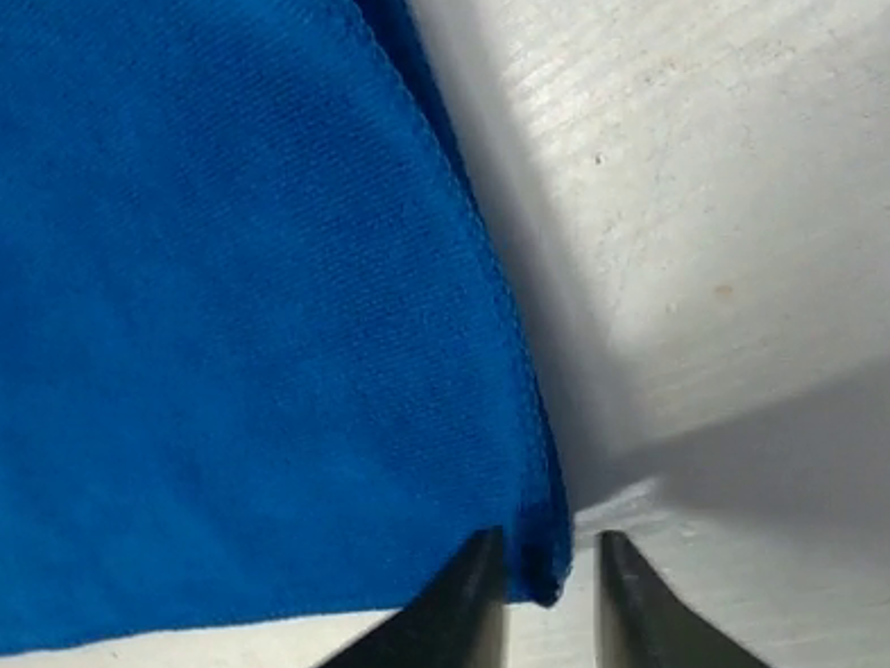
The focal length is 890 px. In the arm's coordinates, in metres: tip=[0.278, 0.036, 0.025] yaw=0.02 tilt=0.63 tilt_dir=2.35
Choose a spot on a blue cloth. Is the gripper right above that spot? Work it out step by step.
Blue cloth: pixel (173, 361)
Spot straight below the gripper: (593, 505)
Gap right in the picture: about -0.101 m
Gap up in the picture: about 0.013 m
Picture right, in the arm's axes = (cos(yaw), sin(yaw)) = (cos(0.02), sin(0.02)) = (1.000, 0.020)
Picture up, in the arm's axes = (-sin(yaw), cos(yaw)) = (-0.020, 1.000)
Move = gap right * picture right + gap up * picture up = -0.101 * (1.000, 0.020) + 0.013 * (-0.020, 1.000) = (-0.101, 0.011) m
Goal = tip + move = (0.278, 0.036) + (-0.101, 0.011) = (0.177, 0.047) m
Length of the move = sqrt((-0.101)^2 + 0.011^2) = 0.102 m
Lined up (within 0.02 m)? 0.102 >= 0.02, so no
